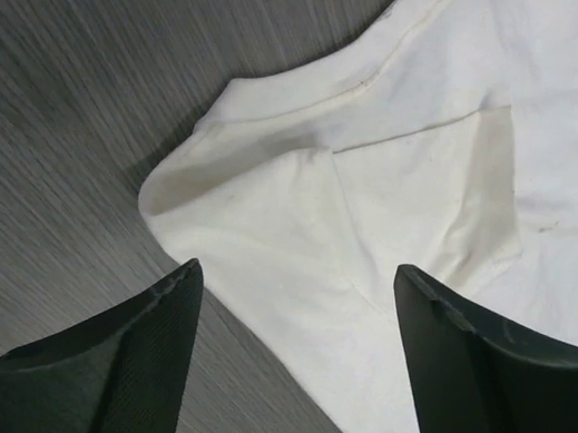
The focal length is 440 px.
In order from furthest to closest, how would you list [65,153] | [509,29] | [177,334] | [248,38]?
[509,29]
[248,38]
[65,153]
[177,334]

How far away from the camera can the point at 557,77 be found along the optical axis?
346 mm

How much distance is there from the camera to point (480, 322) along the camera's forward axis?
0.09m

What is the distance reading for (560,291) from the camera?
0.47 m

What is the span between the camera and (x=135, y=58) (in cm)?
19.6

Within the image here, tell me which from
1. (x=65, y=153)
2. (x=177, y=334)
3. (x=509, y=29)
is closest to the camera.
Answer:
(x=177, y=334)

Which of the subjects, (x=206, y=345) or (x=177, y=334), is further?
(x=206, y=345)

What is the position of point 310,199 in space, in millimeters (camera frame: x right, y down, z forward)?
(13, -10, 267)

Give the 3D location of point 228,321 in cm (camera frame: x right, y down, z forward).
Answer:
(-3.6, 6.4, 26.7)

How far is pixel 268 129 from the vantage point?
0.24 meters

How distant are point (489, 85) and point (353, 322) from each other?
0.658 ft

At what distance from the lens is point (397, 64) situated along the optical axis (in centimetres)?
26.4

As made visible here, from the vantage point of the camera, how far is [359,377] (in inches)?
13.62

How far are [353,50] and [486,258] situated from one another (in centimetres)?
19.6

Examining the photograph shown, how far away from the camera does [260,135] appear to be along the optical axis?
0.24 meters

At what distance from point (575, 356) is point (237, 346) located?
234 millimetres

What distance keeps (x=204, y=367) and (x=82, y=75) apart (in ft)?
0.58

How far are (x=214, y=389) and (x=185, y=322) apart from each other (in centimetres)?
17.4

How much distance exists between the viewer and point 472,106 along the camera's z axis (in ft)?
1.02

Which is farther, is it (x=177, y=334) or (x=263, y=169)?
(x=263, y=169)

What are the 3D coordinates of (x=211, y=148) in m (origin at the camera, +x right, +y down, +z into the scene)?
(-0.040, -0.035, 0.226)

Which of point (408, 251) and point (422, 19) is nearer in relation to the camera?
point (422, 19)

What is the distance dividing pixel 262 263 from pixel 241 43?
12.4 centimetres
